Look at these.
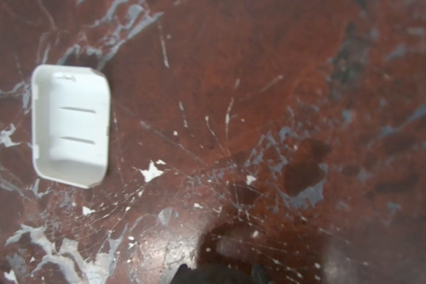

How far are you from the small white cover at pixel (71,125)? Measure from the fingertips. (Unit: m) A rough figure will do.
About 0.10 m.
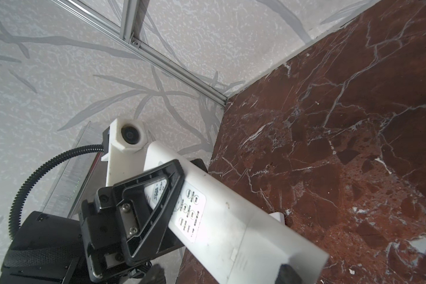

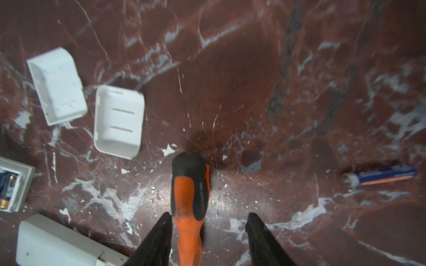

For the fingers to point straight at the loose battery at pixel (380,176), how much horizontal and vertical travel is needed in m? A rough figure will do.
0.13 m right, then 0.01 m up.
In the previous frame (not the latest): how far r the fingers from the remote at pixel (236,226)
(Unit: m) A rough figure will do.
About 0.03 m.
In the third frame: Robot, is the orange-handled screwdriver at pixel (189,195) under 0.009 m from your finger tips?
Nope.
